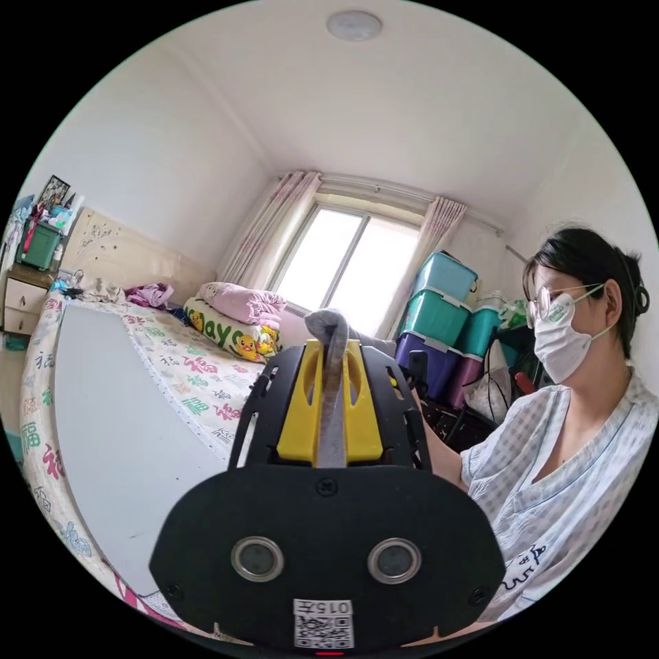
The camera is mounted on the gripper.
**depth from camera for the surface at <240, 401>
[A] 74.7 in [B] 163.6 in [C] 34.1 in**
[C] 34.1 in

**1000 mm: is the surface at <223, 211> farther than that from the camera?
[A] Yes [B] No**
[A] Yes

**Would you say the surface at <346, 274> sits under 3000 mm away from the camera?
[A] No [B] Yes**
[B] Yes

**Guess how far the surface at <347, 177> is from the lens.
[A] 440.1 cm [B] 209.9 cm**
[B] 209.9 cm

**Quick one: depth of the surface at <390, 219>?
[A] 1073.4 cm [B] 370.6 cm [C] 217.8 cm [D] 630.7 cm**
[C] 217.8 cm

